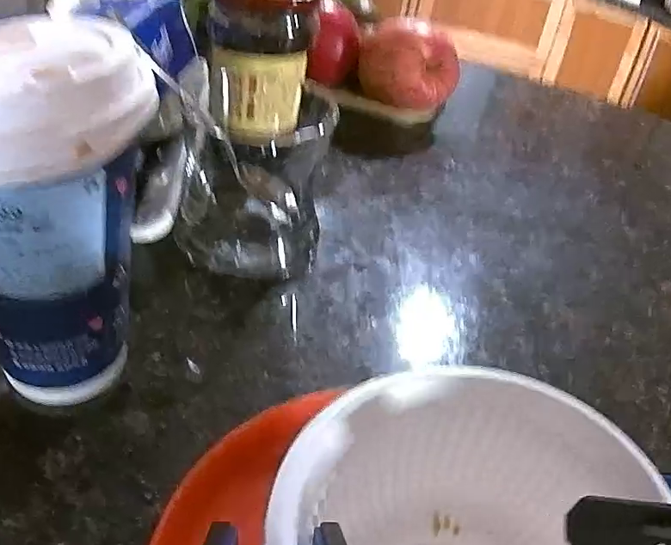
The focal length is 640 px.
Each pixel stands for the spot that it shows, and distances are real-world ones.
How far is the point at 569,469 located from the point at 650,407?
18.4 centimetres

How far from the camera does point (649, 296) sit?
424 mm

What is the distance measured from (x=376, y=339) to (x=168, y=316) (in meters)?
0.109

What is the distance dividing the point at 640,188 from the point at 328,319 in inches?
15.12

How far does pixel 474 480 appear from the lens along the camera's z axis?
20.0cm

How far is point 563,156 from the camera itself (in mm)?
567

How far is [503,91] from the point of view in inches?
25.90

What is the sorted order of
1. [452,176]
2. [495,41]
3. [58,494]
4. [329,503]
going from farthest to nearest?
[495,41]
[452,176]
[58,494]
[329,503]

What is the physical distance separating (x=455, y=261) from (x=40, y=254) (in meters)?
0.265

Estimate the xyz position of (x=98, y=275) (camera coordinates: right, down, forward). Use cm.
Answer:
(-8.8, -0.1, 23.0)

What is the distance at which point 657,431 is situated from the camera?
0.324m

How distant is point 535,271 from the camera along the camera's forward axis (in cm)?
41.4

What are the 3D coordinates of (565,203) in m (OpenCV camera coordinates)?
(0.185, -0.061, 0.497)

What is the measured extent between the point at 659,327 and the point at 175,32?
380mm

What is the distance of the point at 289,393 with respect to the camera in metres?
0.297

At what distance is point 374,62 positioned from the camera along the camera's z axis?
1.657 ft

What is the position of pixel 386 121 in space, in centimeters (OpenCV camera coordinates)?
(4.4, -13.0, 53.8)

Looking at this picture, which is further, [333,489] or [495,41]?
[495,41]

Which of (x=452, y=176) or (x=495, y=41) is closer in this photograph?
(x=452, y=176)

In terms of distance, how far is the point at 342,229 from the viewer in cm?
40.4

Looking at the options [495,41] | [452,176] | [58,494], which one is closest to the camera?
[58,494]

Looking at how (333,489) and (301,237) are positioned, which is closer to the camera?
(333,489)

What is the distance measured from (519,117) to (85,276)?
0.503m
